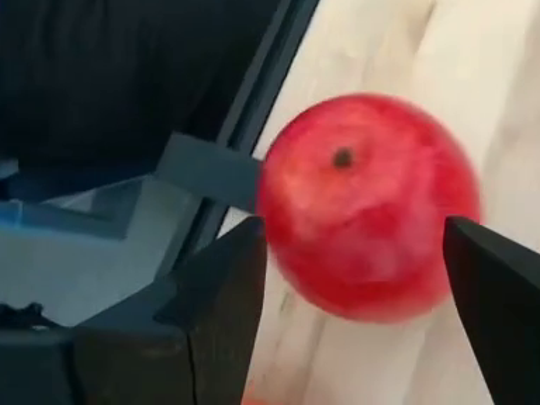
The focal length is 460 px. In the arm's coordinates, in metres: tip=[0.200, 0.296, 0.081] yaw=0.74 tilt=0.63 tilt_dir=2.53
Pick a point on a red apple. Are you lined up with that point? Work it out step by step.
Red apple: pixel (363, 208)
Going straight down, the gripper lands at: (370, 239)
Offset right in the image ≈ -0.002 m
Offset up in the image ≈ 0.008 m
Image right, in the arm's axes = (cos(yaw), sin(yaw)) = (cos(0.74), sin(0.74)) = (0.738, 0.674)
Image up, in the arm's axes = (-sin(yaw), cos(yaw)) = (-0.674, 0.738)
Move = offset right · image right + offset up · image up = -0.002 · (0.738, 0.674) + 0.008 · (-0.674, 0.738) = (-0.007, 0.005) m
New position = tip + move = (0.200, 0.296) + (-0.007, 0.005) = (0.193, 0.301) m
Distance to move = √((-0.007)² + 0.005²) = 0.009 m
Lined up (within 0.02 m)? 0.009 < 0.02, so yes
